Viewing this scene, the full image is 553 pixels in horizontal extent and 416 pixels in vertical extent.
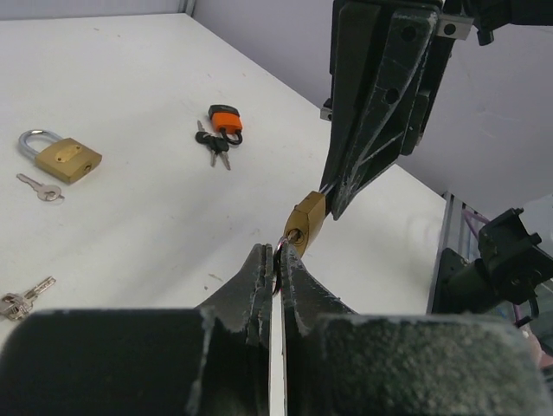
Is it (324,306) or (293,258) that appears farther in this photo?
(293,258)

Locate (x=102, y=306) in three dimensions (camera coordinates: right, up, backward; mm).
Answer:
(-145, -82, -279)

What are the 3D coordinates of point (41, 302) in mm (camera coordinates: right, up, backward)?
(-184, -73, -262)

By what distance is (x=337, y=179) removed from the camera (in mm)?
212

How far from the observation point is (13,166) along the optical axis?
1.083 ft

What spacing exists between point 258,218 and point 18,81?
0.334 meters

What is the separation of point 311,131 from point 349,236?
0.244 metres

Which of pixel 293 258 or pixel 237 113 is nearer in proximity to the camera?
pixel 293 258

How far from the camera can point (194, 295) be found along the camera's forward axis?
32.1 cm

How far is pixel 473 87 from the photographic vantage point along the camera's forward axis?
24.30 inches

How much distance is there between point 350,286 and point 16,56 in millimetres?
518

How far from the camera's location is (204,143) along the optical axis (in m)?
0.478

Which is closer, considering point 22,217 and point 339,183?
point 339,183

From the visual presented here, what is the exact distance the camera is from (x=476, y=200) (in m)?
0.713

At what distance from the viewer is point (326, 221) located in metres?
0.480

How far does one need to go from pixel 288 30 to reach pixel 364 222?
0.453 metres

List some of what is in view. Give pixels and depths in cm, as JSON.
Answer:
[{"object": "small padlock", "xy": [307, 222], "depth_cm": 16.1}, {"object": "key", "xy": [278, 263], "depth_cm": 12.2}]

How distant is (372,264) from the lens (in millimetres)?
459
